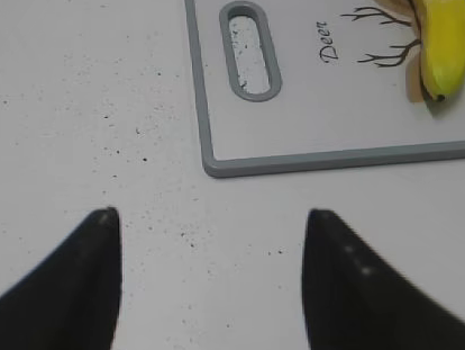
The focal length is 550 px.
Which side of the fingers is the board at x=311, y=122 on, and how far over, in centimetres?
Answer: right by 7.7
In gripper-forward terms, how far away is the board at x=311, y=122 from the tips, in centimetres? Number only.
Answer: 27.0
